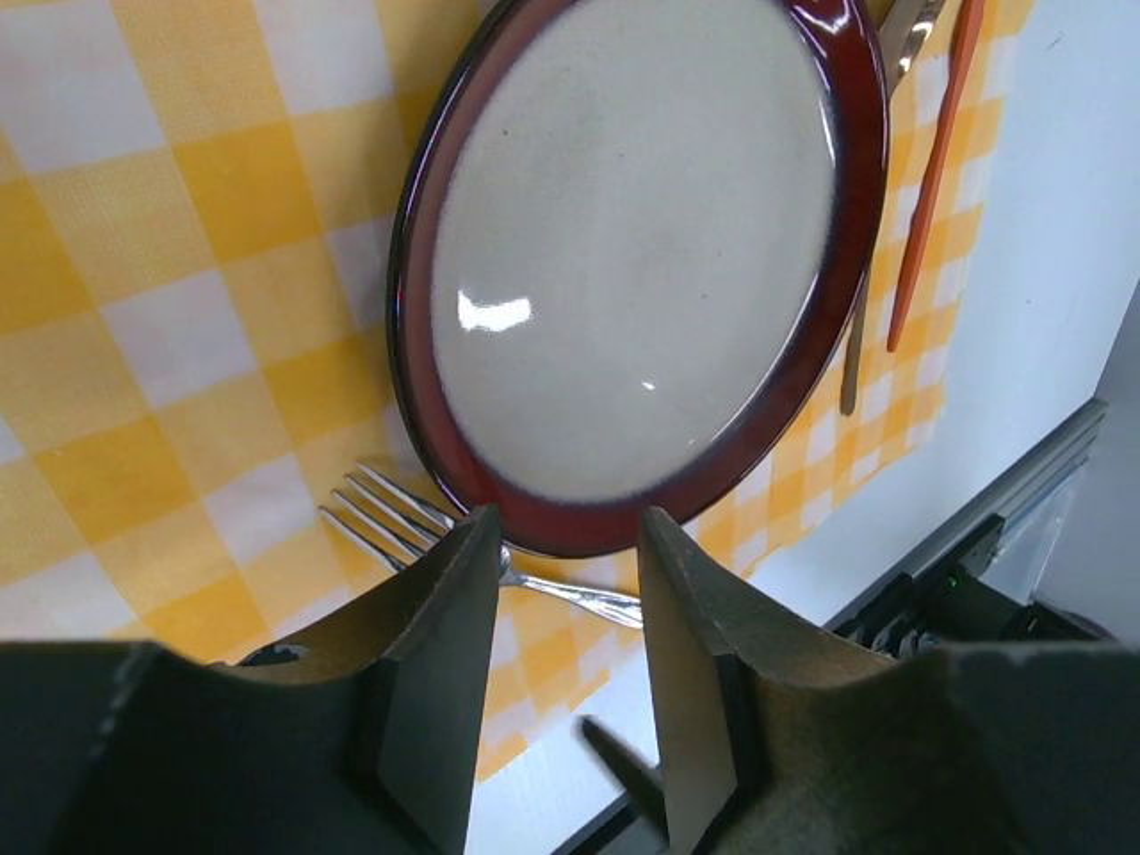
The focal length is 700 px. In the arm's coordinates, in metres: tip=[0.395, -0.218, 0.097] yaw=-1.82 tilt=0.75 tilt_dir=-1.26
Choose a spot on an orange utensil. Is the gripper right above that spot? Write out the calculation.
Orange utensil: at (968, 27)
Spot straight below the gripper: (434, 418)
Offset right in the image ≈ 0.255 m
Offset up in the image ≈ 0.095 m
Image right, in the arm's axes = (cos(yaw), sin(yaw)) = (cos(-1.82), sin(-1.82)) = (-0.247, -0.969)
Image up, in the arm's axes = (-sin(yaw), cos(yaw)) = (0.969, -0.247)
Move = offset right · image right + offset up · image up = 0.255 · (-0.247, -0.969) + 0.095 · (0.969, -0.247) = (0.029, -0.271) m
Target = tip + move = (0.395, -0.218) + (0.029, -0.271) = (0.424, -0.489) m
Distance to move = √(0.029² + (-0.271)²) = 0.273 m
Lined up (within 0.02 m)? 0.273 ≥ 0.02, so no
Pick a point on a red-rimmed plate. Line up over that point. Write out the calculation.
Red-rimmed plate: at (643, 203)
Spot straight below the gripper: (434, 418)
Offset right in the image ≈ 0.080 m
Offset up in the image ≈ 0.045 m
Image right, in the arm's axes = (cos(yaw), sin(yaw)) = (cos(-1.82), sin(-1.82)) = (-0.247, -0.969)
Image up, in the arm's axes = (-sin(yaw), cos(yaw)) = (0.969, -0.247)
Move = offset right · image right + offset up · image up = 0.080 · (-0.247, -0.969) + 0.045 · (0.969, -0.247) = (0.024, -0.089) m
Target = tip + move = (0.395, -0.218) + (0.024, -0.089) = (0.419, -0.307) m
Distance to move = √(0.024² + (-0.089)²) = 0.092 m
Already lined up (within 0.02 m)? 0.092 ≥ 0.02, so no
